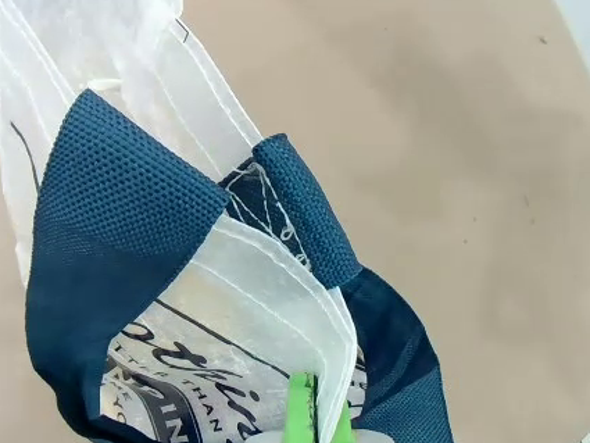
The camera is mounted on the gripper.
**Question:** Compute the depth of the navy strap at (x=122, y=229) in camera coordinates.
**Answer:** 11.3 cm

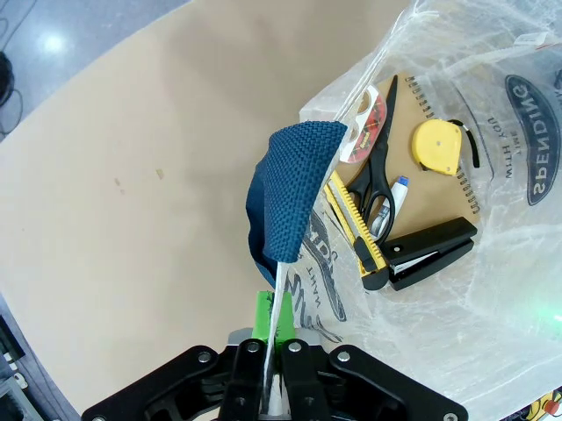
**Question:** Compute the depth of the black stapler at (x=431, y=253) in camera coordinates.
**Answer:** 29.4 cm

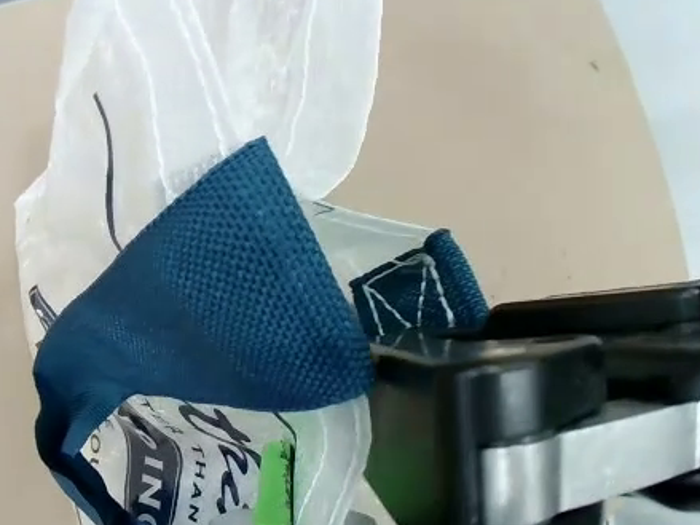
**Question:** Compute the depth of the point at (x=648, y=216) in camera coordinates.
**Answer:** 66.5 cm

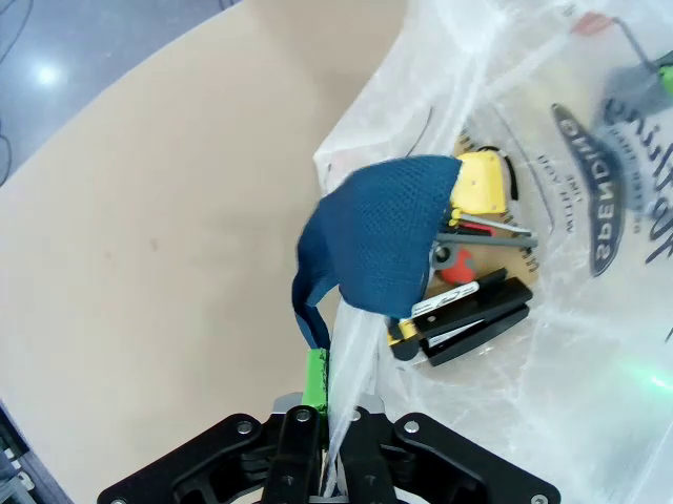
**Question:** Compute the depth of the point at (x=206, y=354) in camera coordinates.
**Answer:** 37.8 cm

